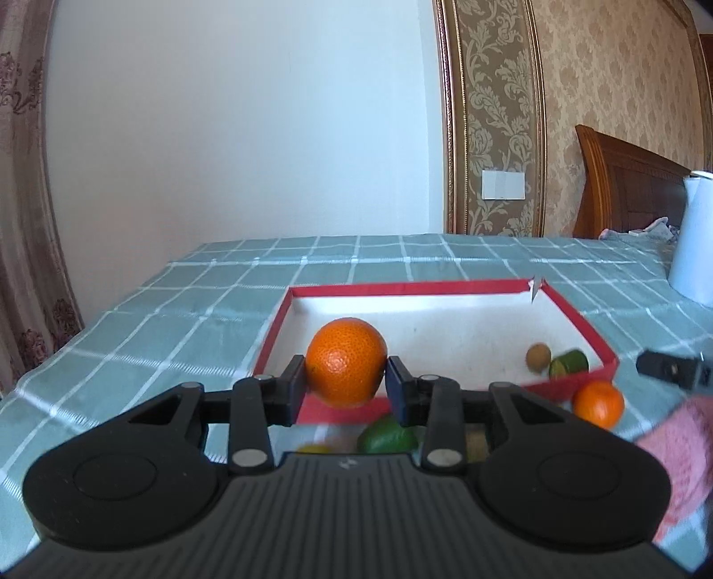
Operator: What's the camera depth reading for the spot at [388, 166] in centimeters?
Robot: 92.1 cm, roughly.
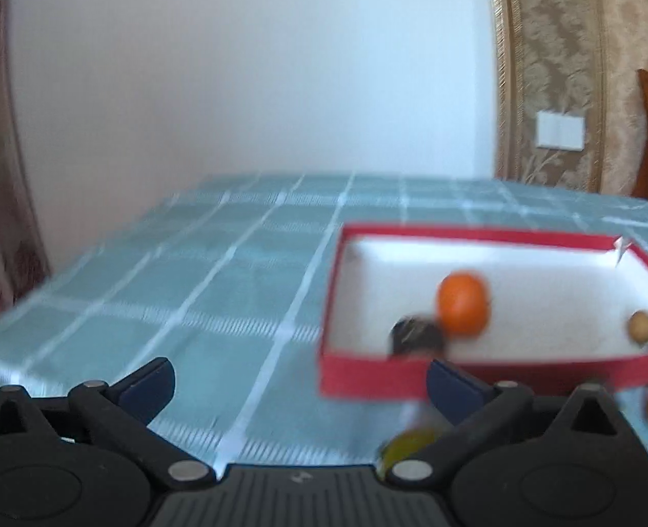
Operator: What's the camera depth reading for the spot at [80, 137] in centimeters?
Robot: 77.3 cm, roughly.
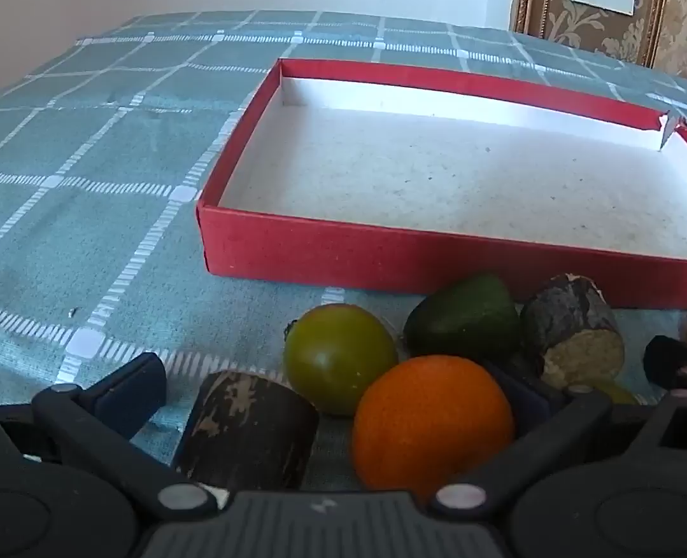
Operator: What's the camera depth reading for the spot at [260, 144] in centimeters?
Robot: 25.3 cm, roughly.
